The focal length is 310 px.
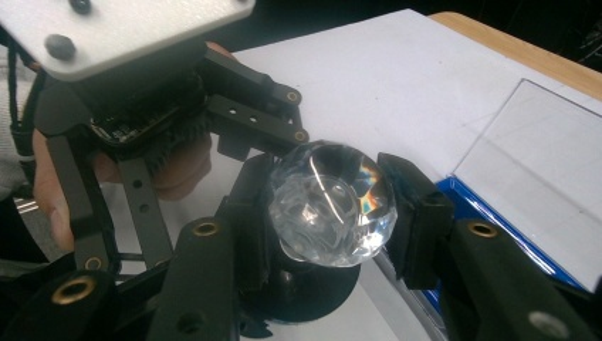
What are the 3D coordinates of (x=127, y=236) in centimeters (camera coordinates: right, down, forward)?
(-13.6, 5.2, 24.0)

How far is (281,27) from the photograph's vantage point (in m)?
0.591

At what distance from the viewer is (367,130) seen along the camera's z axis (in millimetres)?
313

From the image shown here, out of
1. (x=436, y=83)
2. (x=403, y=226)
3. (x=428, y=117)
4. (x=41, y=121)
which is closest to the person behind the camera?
(x=403, y=226)

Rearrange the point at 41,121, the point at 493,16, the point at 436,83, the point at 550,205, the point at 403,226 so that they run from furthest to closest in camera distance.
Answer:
1. the point at 493,16
2. the point at 436,83
3. the point at 550,205
4. the point at 41,121
5. the point at 403,226

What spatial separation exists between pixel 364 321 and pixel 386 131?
185 millimetres

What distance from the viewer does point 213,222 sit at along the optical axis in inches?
2.76

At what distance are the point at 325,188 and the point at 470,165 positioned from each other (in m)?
0.241

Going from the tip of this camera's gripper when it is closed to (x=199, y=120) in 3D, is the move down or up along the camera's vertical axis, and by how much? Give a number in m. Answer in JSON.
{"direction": "up", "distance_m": 0.030}

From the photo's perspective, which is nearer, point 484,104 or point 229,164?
point 229,164

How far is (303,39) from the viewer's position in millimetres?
463

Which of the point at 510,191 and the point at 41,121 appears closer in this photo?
the point at 41,121

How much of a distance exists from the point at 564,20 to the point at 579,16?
0.145 meters

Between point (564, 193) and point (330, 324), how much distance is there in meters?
0.216

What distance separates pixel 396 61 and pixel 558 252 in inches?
11.04

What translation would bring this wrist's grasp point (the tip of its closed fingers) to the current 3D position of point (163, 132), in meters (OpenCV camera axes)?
(-0.068, -0.023, 0.022)

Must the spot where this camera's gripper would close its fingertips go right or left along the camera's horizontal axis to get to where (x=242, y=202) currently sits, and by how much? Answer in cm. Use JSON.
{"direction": "left", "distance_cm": 2.3}

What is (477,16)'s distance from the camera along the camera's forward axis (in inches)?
49.03

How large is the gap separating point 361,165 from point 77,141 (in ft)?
0.375

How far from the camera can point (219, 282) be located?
0.055 meters

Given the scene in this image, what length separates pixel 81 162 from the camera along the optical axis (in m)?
0.122

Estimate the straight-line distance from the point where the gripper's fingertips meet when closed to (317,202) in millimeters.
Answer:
34

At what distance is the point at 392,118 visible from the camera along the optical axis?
323 millimetres

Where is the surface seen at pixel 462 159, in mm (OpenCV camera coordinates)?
(146, -9, 278)

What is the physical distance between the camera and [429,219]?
0.074 metres

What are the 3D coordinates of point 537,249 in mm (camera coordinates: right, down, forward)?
(153, 51, 198)

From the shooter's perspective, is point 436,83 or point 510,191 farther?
point 436,83
